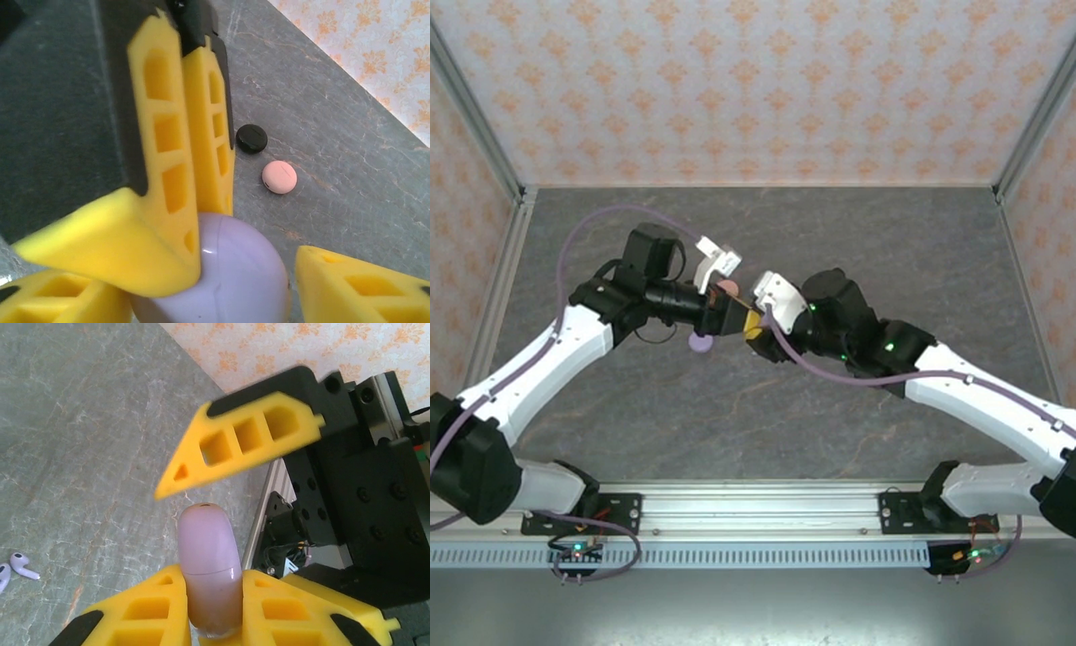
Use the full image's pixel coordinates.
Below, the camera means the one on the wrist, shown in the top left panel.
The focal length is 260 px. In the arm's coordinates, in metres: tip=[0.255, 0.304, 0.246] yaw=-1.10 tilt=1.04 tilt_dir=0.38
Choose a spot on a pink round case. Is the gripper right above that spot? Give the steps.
Pink round case: pixel (279, 177)
Where the gripper would land: (218, 258)
Offset right in the image ~ 0.120 m
Offset up in the image ~ 0.159 m
Image right, in the arm's axes = (cos(yaw), sin(yaw)) = (cos(-1.10), sin(-1.10)) = (0.454, -0.891)
Image up, in the arm's axes = (-sin(yaw), cos(yaw)) = (0.891, 0.454)
Move = offset right * image right + offset up * image up = 0.120 * (0.454, -0.891) + 0.159 * (0.891, 0.454) = (0.196, -0.035) m
Target = tip + move = (0.255, 0.304) + (0.196, -0.035) = (0.451, 0.269) m
Distance to move = sqrt(0.196**2 + (-0.035)**2) = 0.199 m
Lined up (within 0.02 m)? 0.199 >= 0.02, so no
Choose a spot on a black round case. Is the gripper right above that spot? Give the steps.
Black round case: pixel (251, 138)
Where the gripper would land: (218, 258)
Offset right in the image ~ 0.085 m
Offset up in the image ~ 0.222 m
Image right, in the arm's axes = (cos(yaw), sin(yaw)) = (cos(-1.10), sin(-1.10)) = (0.454, -0.891)
Image up, in the arm's axes = (-sin(yaw), cos(yaw)) = (0.891, 0.454)
Move = offset right * image right + offset up * image up = 0.085 * (0.454, -0.891) + 0.222 * (0.891, 0.454) = (0.236, 0.025) m
Target = tip + move = (0.255, 0.304) + (0.236, 0.025) = (0.491, 0.329) m
Distance to move = sqrt(0.236**2 + 0.025**2) = 0.237 m
Lined up (within 0.02 m)? 0.237 >= 0.02, so no
